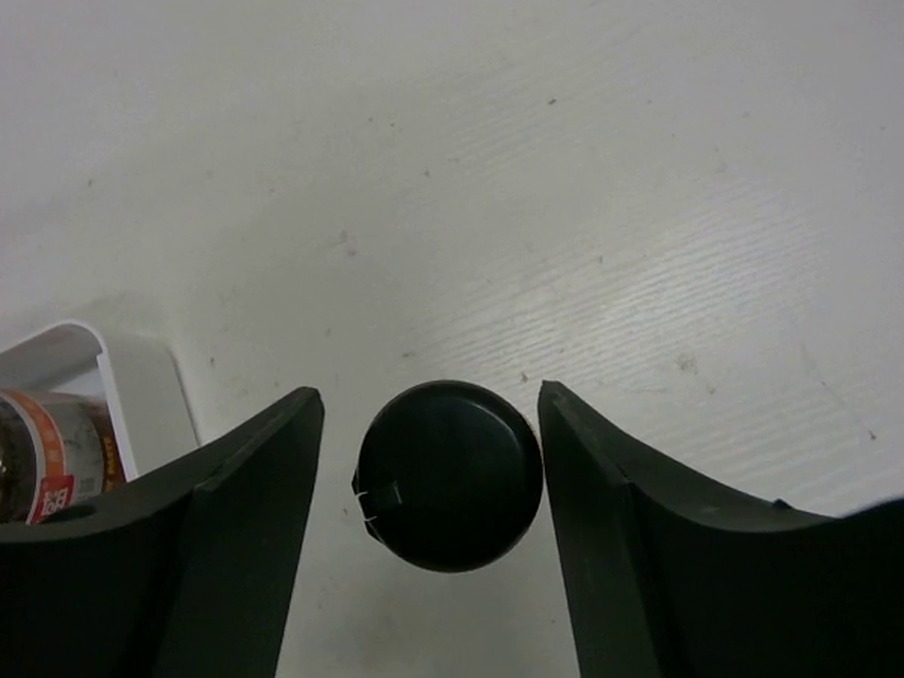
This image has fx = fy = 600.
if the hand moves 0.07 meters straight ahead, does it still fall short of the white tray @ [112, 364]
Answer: no
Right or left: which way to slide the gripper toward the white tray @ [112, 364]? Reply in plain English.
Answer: Left, that's it.
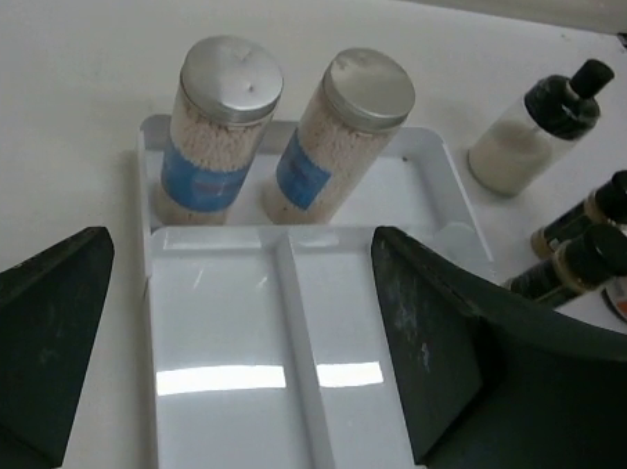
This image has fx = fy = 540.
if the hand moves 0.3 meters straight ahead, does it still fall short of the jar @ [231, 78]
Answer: no
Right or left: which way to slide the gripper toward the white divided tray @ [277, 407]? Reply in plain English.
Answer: Right, that's it.
